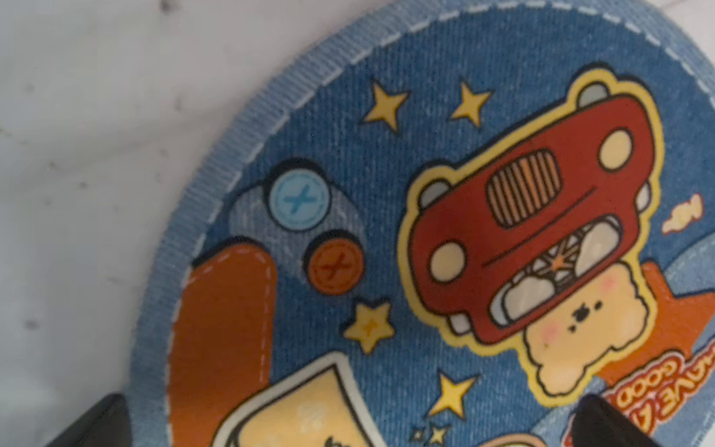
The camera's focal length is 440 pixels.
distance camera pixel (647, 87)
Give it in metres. It's roughly 0.106 m from the lens.
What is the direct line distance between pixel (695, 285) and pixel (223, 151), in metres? Around 0.138 m, point to point.
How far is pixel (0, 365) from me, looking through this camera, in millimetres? About 88 mm.
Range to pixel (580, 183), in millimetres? 108 mm.
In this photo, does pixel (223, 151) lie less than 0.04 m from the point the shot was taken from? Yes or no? No.
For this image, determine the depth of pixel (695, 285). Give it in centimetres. Close to 13.2 cm.
